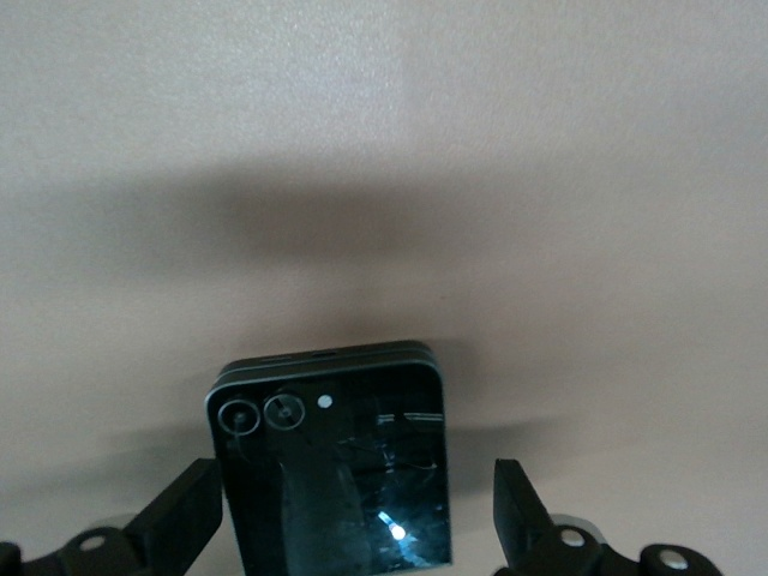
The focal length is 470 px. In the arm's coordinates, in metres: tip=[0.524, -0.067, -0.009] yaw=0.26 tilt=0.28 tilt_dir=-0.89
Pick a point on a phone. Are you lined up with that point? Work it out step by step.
Phone: pixel (336, 461)
Where the gripper would land: (358, 469)
Gap right in the image ≈ -0.007 m
Gap up in the image ≈ 0.015 m
Image right, in the arm's axes = (cos(yaw), sin(yaw)) = (cos(0.26), sin(0.26)) = (0.966, 0.257)
Image up, in the arm's axes = (-sin(yaw), cos(yaw)) = (-0.257, 0.966)
Move = gap right × image right + gap up × image up = -0.007 × (0.966, 0.257) + 0.015 × (-0.257, 0.966) = (-0.011, 0.013) m
Goal = tip + move = (0.524, -0.067) + (-0.011, 0.013) = (0.513, -0.054) m
Length of the move = √((-0.011)² + 0.013²) = 0.017 m
Lined up (within 0.02 m)? 0.017 < 0.02, so yes
